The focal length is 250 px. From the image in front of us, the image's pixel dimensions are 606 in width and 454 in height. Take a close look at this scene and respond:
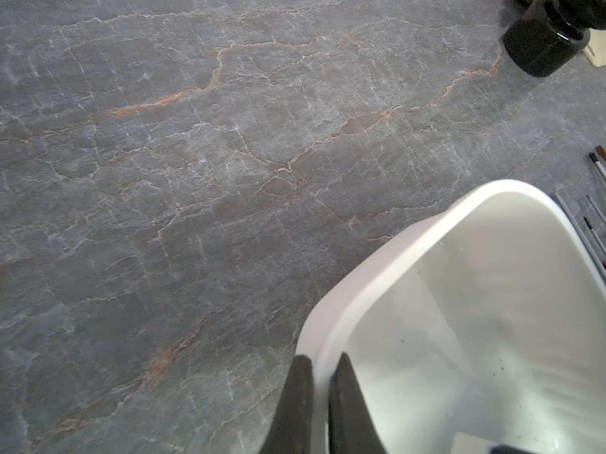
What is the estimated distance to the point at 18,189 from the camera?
0.161 meters

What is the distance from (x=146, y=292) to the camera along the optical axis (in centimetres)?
16.1

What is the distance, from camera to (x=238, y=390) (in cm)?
15.7

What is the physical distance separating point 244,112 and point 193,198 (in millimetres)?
83

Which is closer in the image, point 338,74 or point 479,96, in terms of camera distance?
point 338,74

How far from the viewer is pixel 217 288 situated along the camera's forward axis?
17.1cm

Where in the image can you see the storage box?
(399, 251)

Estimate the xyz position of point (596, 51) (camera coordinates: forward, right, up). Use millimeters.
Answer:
(440, 538, 301)

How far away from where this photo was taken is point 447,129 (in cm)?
27.3

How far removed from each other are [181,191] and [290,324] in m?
0.116

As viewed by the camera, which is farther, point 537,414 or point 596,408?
point 537,414

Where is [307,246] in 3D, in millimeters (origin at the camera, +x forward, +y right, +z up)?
(195, 4, -14)

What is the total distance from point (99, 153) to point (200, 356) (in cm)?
14.5

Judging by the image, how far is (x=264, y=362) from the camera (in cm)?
16.5

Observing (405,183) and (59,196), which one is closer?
(59,196)

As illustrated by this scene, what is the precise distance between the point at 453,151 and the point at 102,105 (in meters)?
0.316

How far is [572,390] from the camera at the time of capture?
0.558 ft

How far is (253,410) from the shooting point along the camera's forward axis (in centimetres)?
15.6
